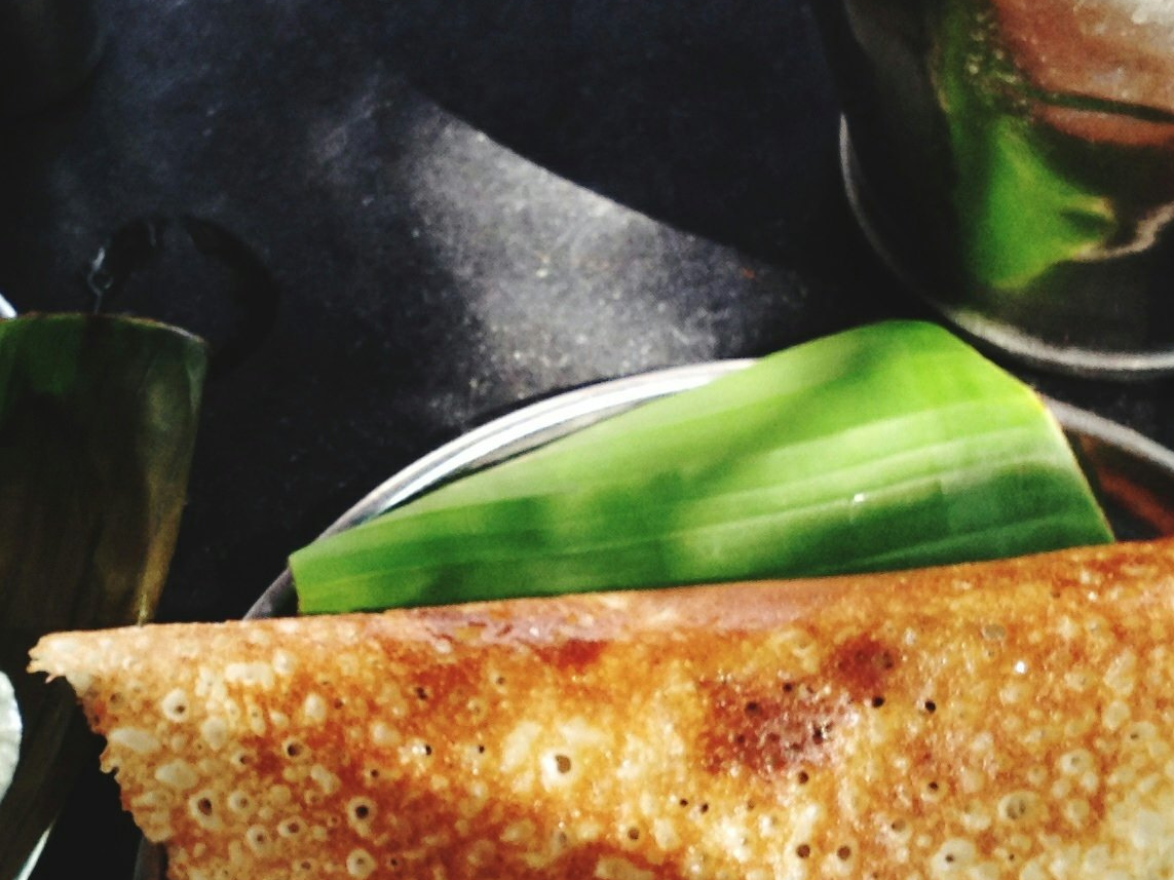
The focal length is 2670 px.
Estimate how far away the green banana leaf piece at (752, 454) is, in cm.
45.1
